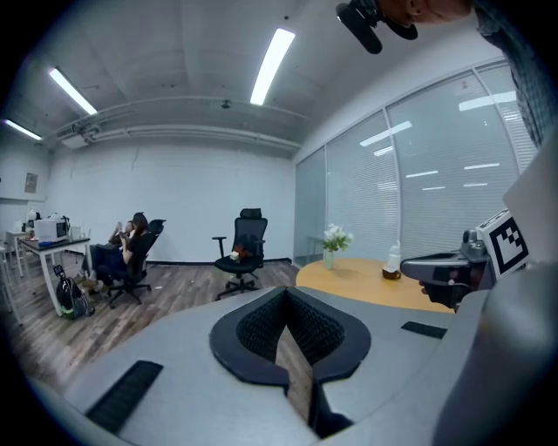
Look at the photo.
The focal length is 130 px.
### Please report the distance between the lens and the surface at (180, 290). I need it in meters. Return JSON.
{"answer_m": 1.44}

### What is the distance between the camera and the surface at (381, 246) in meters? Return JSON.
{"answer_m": 1.16}

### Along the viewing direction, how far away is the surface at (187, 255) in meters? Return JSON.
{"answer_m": 2.34}

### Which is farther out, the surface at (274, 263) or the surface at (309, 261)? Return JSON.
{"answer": "surface at (274, 263)"}

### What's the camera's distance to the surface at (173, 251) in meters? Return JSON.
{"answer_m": 2.23}

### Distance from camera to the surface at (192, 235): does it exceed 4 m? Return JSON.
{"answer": false}

